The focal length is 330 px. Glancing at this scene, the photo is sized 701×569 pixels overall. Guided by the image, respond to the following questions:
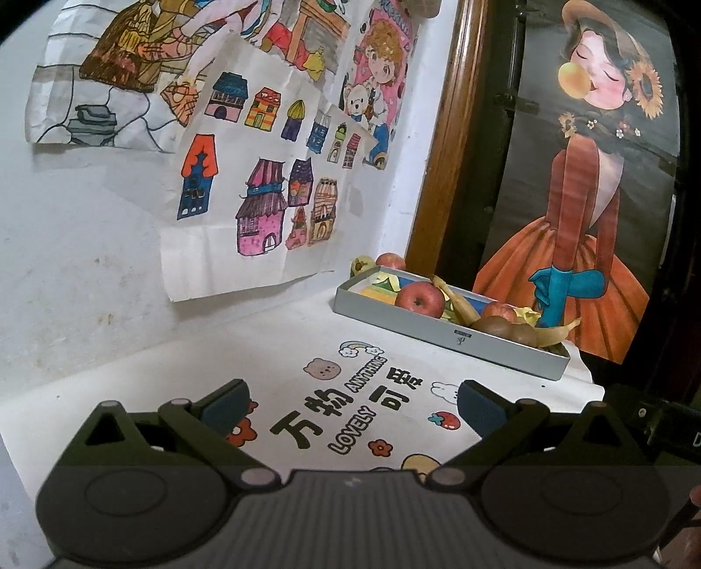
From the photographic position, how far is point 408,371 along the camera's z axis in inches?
13.76

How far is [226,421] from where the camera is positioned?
0.112 m

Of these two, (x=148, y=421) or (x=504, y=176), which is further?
(x=504, y=176)

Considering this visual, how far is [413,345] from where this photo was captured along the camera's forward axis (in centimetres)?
41.7

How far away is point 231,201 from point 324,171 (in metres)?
0.184

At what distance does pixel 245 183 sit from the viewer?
314mm

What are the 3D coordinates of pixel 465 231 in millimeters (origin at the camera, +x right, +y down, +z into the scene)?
(332, -211, 903)

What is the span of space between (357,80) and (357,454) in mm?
511

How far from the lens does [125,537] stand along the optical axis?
3.3 centimetres

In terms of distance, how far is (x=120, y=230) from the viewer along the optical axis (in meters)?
0.203

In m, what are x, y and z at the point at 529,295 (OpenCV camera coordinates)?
(0.530, -0.022, 0.870)

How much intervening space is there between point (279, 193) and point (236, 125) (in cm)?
10.9

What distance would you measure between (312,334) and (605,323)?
36.67 inches

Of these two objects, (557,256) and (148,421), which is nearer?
(148,421)

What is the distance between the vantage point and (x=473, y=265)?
91.7 cm

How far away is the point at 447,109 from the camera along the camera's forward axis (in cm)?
64.2

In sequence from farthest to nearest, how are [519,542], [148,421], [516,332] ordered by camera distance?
[516,332] > [148,421] > [519,542]

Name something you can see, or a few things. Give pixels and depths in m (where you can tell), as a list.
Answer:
- yellowish fruit (363, 264)
- grey tray (438, 330): 0.422 m
- red apple (420, 299): 0.435 m
